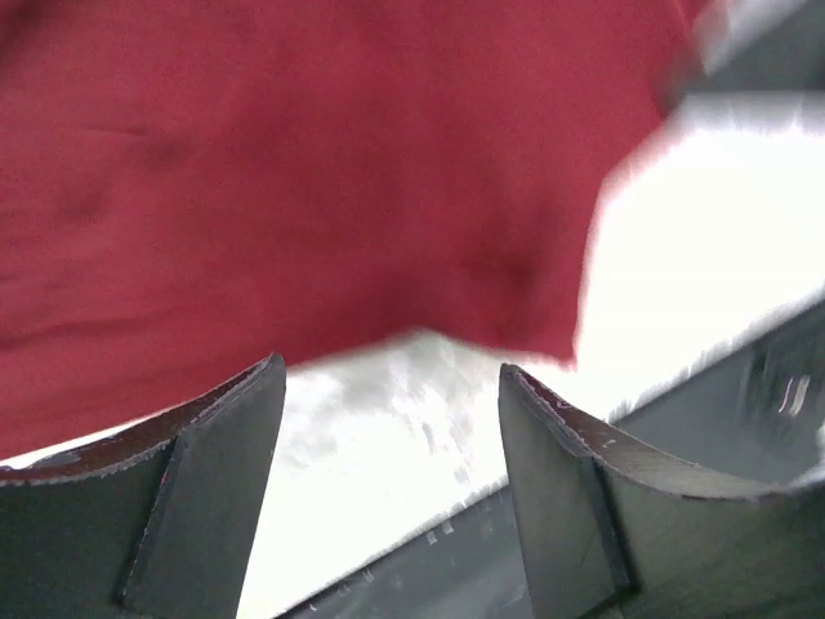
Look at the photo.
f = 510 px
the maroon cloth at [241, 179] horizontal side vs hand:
Left
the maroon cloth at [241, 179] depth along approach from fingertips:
119 millimeters
